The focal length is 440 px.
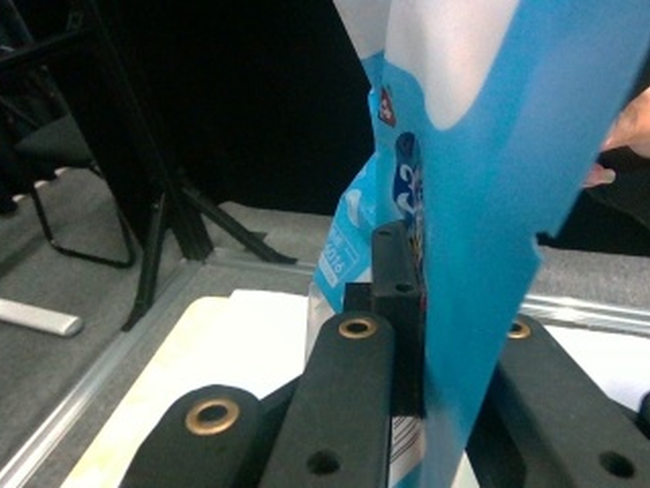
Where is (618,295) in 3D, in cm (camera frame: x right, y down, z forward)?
(87.2, 15.4, 122.5)

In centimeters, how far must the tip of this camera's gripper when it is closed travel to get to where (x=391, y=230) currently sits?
1.2

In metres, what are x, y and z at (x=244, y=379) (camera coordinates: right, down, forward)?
(-0.085, 0.146, 0.485)

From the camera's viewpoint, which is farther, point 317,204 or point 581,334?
point 317,204

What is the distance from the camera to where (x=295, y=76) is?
3.863ft

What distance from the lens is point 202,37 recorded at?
47.12 inches

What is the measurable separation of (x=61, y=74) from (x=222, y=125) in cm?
41.1

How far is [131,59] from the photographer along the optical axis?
1.230 metres

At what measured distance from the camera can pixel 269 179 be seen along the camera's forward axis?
4.839 ft

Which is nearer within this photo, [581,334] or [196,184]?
[581,334]

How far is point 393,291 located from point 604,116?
0.173 feet

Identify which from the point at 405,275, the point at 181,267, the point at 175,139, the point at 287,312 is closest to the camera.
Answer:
the point at 405,275

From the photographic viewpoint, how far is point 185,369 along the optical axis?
52.4 centimetres

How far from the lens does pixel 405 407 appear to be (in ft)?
0.276

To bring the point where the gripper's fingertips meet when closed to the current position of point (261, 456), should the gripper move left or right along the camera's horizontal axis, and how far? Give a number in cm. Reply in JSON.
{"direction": "left", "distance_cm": 2.9}

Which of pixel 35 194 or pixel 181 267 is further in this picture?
pixel 35 194

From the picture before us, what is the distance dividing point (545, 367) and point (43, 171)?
257.7cm

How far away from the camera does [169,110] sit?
1.402 m

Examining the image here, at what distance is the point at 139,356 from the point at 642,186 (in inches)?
53.82

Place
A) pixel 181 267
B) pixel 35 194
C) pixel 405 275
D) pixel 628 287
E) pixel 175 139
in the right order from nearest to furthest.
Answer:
pixel 405 275, pixel 628 287, pixel 175 139, pixel 181 267, pixel 35 194

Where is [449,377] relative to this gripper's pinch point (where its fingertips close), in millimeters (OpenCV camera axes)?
(-1, 13, -44)

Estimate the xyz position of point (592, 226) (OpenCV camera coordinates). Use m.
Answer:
(0.718, -0.047, 1.118)

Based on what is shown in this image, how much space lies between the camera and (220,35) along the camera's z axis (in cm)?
117.7

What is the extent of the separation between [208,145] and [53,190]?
1157 mm

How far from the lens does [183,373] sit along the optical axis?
0.506 meters

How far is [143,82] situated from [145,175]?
0.296 m

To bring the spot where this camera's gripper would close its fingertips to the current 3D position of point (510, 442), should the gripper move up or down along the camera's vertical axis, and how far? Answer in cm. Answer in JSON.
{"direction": "down", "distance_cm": 2.0}
